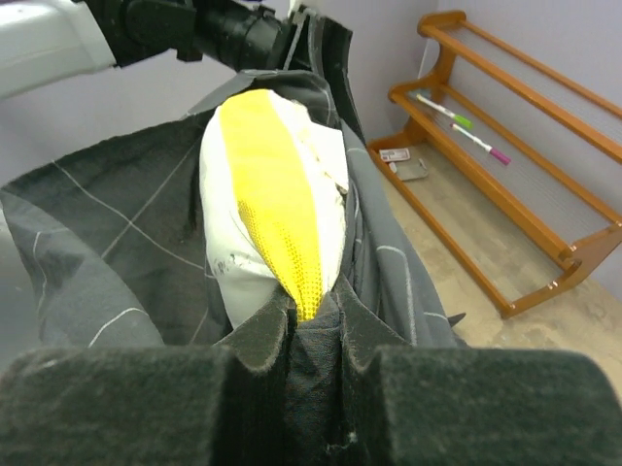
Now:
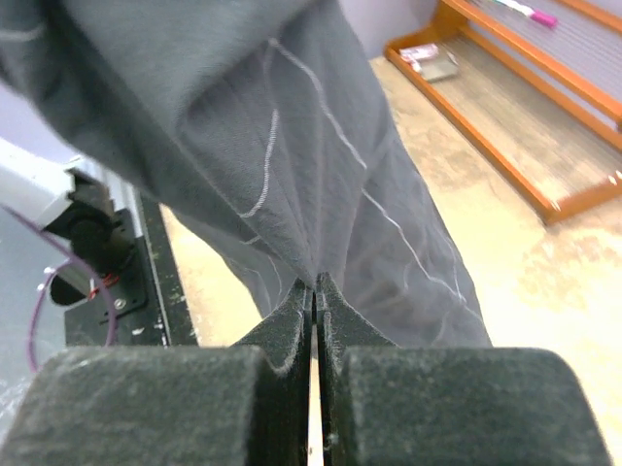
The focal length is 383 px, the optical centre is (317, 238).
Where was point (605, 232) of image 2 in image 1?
[546, 326]
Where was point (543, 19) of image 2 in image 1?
[498, 156]
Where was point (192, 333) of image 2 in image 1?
hidden
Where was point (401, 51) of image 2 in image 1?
[381, 152]
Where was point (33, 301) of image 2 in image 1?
hidden
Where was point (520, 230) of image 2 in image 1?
[484, 322]
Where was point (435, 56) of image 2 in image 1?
[408, 159]
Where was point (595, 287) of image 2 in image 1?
hidden
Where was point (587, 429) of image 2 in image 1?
on the gripper
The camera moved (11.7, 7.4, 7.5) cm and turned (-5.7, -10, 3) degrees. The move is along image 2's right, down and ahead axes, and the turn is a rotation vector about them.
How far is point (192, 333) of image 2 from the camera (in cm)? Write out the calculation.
Same point in image 1: hidden, so can't triangulate
Depth: about 50.3 cm
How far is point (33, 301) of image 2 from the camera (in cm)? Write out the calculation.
Same point in image 1: hidden, so can't triangulate
Depth: about 56.2 cm
